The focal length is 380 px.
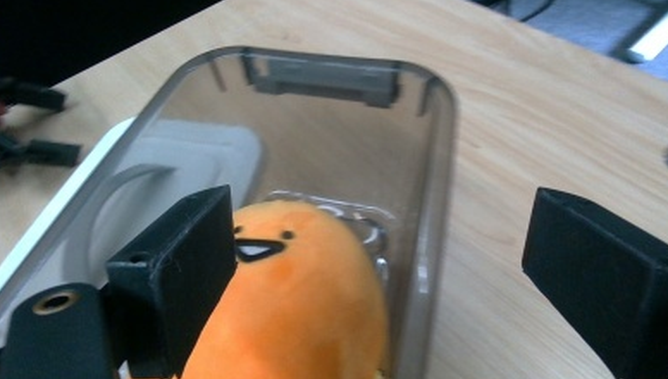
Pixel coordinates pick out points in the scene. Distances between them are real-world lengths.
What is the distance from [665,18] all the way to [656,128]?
1440mm

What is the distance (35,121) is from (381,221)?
398mm

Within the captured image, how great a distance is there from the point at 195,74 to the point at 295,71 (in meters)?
0.062

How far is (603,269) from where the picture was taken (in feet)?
0.235

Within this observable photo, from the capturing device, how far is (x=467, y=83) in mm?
378

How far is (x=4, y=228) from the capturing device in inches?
13.06

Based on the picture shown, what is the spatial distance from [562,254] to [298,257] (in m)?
0.111

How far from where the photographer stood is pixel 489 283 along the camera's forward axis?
0.259 meters

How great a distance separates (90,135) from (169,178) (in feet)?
0.406

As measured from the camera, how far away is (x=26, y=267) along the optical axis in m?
0.156

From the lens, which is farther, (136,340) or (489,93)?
(489,93)

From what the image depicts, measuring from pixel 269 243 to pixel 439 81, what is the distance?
0.119 m

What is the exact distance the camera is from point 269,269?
165 millimetres

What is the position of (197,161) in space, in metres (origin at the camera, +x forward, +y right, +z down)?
(0.353, -0.128, -0.027)

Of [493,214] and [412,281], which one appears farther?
[493,214]

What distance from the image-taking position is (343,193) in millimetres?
316

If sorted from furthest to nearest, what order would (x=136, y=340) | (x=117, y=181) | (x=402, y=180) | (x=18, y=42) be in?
(x=18, y=42) > (x=402, y=180) > (x=117, y=181) > (x=136, y=340)

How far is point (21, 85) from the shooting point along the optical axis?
394mm

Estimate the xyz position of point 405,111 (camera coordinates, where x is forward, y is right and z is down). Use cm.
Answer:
(22.2, 4.3, -4.7)

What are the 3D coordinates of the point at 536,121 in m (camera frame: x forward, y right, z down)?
(0.341, 0.187, -0.063)

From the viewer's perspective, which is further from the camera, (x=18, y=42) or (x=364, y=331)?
(x=18, y=42)

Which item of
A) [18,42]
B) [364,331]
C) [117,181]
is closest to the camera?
[364,331]

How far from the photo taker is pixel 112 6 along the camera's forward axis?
76.2 cm
